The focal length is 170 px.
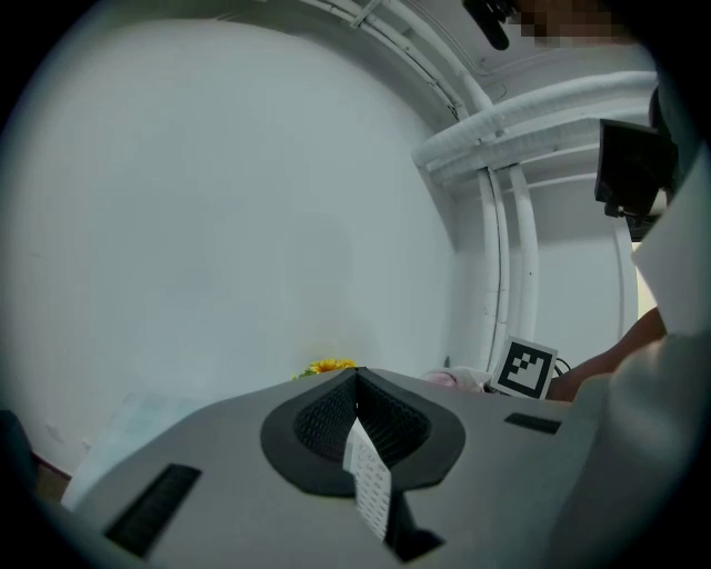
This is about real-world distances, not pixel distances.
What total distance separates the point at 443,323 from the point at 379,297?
1.897ft

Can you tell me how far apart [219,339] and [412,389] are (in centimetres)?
46.8

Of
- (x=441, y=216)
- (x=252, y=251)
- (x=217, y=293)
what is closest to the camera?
(x=217, y=293)

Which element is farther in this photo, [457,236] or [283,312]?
[457,236]

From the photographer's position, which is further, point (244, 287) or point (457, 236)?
point (457, 236)

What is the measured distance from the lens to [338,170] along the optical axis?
54.2cm

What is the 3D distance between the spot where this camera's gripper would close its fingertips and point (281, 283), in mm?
398

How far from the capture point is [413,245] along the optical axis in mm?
774

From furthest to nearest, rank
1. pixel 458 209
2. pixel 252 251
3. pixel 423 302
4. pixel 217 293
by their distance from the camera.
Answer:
pixel 458 209 > pixel 423 302 > pixel 252 251 > pixel 217 293

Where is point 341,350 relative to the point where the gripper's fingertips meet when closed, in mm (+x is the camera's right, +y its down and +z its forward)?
(-55, 169, 435)

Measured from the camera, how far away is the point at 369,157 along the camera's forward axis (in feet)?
2.06

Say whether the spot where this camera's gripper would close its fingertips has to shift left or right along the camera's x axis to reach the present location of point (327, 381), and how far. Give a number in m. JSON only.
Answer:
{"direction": "left", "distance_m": 0.024}

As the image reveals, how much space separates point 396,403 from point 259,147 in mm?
655

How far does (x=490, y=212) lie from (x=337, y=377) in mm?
1067

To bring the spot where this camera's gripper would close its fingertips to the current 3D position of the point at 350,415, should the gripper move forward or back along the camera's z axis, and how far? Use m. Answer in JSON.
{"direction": "back", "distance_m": 0.019}

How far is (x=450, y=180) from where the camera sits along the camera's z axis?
0.98 metres

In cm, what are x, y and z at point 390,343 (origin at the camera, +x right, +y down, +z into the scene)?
(14.8, 24.9, 68.0)

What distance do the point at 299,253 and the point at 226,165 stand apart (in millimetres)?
342

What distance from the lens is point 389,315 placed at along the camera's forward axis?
26.53 inches

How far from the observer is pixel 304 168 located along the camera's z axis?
1.549 feet

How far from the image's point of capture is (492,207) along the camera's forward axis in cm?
71.1

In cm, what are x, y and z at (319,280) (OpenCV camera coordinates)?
(-11.0, -1.4, 50.5)

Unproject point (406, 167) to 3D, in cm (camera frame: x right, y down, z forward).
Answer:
(27.1, -63.3, 77.1)

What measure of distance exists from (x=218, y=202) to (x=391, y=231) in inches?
24.36

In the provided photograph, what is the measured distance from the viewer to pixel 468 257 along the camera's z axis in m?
1.00

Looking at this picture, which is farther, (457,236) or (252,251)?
(457,236)

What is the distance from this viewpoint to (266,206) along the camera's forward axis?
16.27 inches
